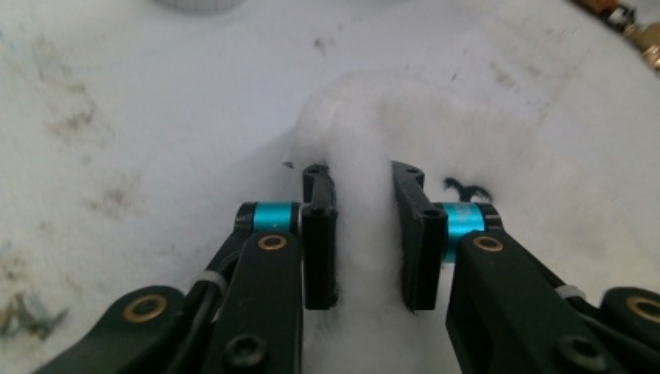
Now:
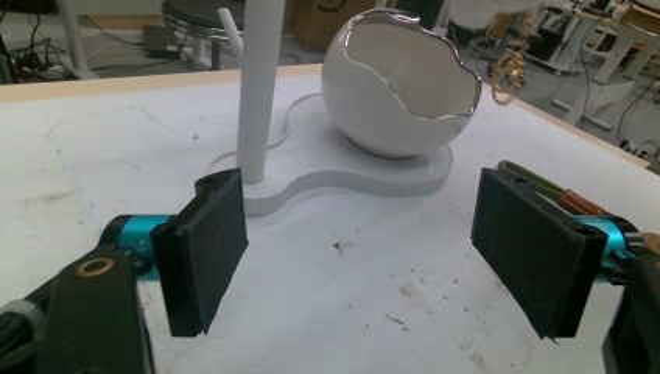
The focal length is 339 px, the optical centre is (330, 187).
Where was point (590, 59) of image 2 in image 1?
out of view
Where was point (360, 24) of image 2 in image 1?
out of view
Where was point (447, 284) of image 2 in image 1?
[445, 81]
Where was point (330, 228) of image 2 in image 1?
[307, 24]
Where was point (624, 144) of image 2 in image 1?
out of view
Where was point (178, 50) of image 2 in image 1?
out of view
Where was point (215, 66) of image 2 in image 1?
out of view
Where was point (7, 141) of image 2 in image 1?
out of view
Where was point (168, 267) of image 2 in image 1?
on the gripper
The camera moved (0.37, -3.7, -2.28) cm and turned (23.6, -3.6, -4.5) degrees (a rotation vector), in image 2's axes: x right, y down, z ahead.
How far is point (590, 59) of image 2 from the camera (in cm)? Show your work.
Match in image 1: out of view, so can't triangulate
Depth ≈ 349.1 cm
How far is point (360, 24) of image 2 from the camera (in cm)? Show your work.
Match in image 1: out of view, so can't triangulate
Depth ≈ 27.9 cm
